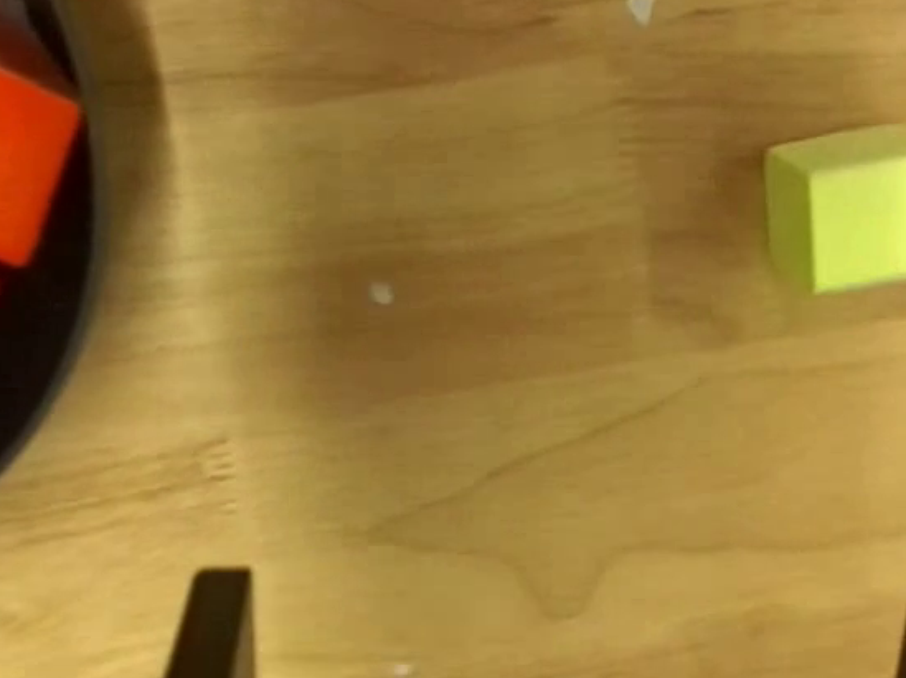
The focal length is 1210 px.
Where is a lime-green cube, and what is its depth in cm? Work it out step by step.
Location: (855, 182)
Endpoints: (851, 131), (873, 283)
Span in pixels = √((873 - 851)² + (283 - 131)²) = 154 px
True span ≈ 3.8 cm
Distance from the camera = focal length · true span / span in pixels = 1210 · 3.8 / 154 = 29.9 cm
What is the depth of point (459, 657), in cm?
34.5
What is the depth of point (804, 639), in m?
0.35
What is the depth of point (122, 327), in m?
0.31
